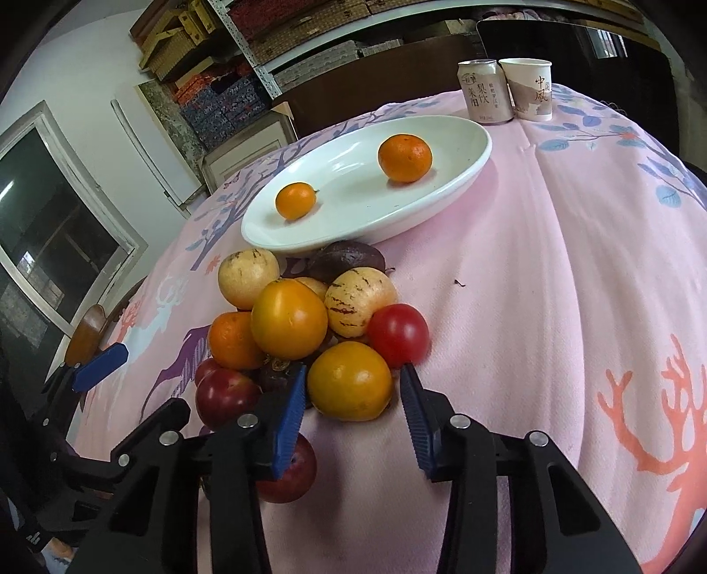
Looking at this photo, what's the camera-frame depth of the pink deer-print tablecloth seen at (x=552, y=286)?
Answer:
The pink deer-print tablecloth seen at (x=552, y=286) appears at a camera distance of 11.8 centimeters.
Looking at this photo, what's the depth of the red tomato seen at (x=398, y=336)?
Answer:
The red tomato seen at (x=398, y=336) appears at a camera distance of 11.9 centimeters.
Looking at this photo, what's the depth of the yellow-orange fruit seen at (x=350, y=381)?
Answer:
The yellow-orange fruit seen at (x=350, y=381) appears at a camera distance of 10.7 centimeters.
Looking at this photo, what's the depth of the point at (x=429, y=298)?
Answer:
The point at (x=429, y=298) appears at a camera distance of 15.1 centimeters.
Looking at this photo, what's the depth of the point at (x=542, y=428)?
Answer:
The point at (x=542, y=428) appears at a camera distance of 8.3 centimeters.
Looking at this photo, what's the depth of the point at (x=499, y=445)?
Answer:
The point at (x=499, y=445) appears at a camera distance of 6.8 centimeters.
